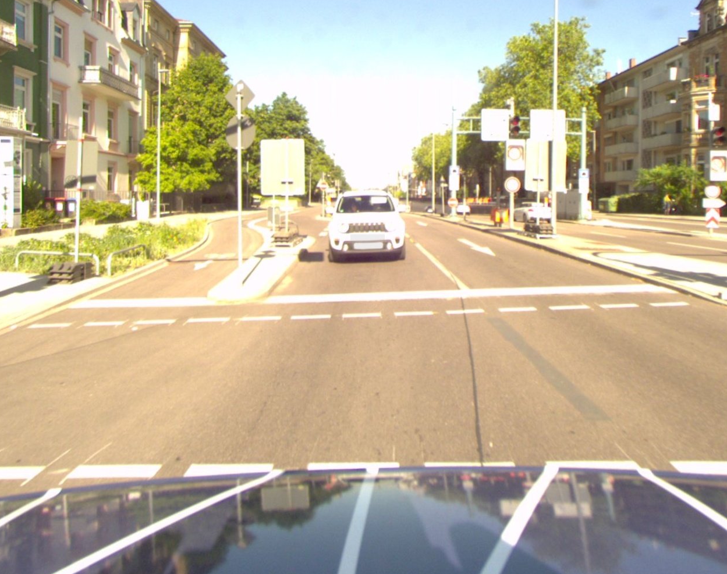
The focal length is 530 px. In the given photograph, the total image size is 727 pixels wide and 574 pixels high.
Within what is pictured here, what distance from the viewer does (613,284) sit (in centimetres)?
932

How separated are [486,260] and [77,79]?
28.3 m

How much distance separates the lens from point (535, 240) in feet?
53.3

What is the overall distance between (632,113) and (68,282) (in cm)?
5423

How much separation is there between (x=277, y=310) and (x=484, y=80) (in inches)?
2314

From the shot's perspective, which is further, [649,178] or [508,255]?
[649,178]

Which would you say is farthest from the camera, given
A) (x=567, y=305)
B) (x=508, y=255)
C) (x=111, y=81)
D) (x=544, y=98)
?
(x=544, y=98)

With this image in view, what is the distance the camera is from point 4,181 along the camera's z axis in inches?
728

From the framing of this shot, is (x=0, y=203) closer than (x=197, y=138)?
Yes

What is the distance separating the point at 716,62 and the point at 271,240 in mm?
39932

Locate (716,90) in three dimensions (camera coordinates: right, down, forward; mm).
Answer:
(26344, -14606, 37191)

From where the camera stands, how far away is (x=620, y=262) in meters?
11.4

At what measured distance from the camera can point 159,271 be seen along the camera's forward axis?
12254mm

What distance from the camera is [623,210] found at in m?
48.3

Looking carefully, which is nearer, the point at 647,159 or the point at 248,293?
the point at 248,293

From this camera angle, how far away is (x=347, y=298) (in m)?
8.95

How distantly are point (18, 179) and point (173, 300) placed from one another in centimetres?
1397

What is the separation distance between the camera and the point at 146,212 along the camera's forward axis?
3057 centimetres

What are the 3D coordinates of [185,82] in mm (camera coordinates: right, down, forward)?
(-13318, -15286, 38009)

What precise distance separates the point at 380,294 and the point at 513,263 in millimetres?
4509

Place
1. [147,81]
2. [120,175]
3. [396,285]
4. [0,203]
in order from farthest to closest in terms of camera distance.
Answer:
[147,81] → [120,175] → [0,203] → [396,285]

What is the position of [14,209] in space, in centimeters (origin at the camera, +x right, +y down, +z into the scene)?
(-1235, -280, 1878)

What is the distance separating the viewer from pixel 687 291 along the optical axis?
26.6ft
